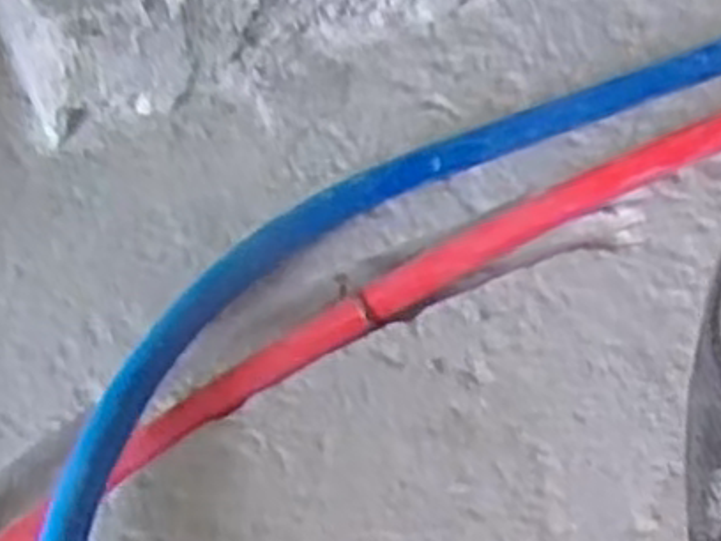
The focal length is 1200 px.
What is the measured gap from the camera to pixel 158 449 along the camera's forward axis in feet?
1.798

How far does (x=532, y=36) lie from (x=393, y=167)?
0.147 meters

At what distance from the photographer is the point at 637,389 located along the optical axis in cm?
57.2

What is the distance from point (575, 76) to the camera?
69.5cm

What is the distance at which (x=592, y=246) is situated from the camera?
62.3 centimetres

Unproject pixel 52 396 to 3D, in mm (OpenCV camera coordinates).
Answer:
(-146, 60, 561)

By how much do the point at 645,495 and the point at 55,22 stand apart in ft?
1.197

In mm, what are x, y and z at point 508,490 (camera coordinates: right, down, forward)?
(67, 100, 540)

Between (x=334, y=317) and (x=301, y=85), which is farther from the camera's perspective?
(x=301, y=85)

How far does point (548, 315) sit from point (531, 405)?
0.170ft

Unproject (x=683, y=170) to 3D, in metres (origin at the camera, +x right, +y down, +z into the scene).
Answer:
(0.174, -0.054, 0.651)

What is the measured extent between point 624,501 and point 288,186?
239 mm

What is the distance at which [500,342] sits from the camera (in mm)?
584

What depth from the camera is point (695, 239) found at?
2.062 ft

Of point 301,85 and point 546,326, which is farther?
point 301,85

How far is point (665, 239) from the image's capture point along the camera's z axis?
62.7 centimetres

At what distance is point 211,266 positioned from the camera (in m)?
0.594

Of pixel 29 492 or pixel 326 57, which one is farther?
pixel 326 57

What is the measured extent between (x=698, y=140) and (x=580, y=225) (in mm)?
83

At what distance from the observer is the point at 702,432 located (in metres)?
0.206

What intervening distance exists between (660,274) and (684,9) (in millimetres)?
202
